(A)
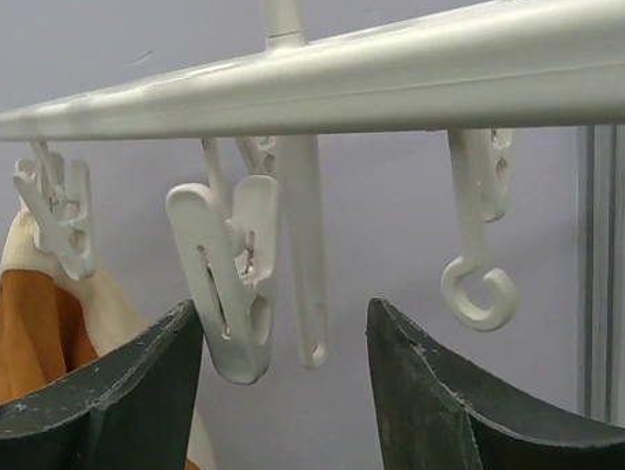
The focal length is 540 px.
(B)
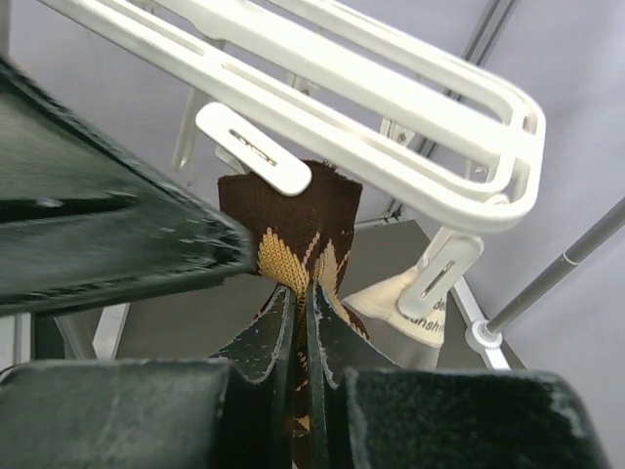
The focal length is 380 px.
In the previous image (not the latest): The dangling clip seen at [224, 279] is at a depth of 123 millimetres.
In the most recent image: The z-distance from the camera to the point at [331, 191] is 152 millimetres.
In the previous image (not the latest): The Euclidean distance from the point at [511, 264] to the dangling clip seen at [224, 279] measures 472 millimetres.
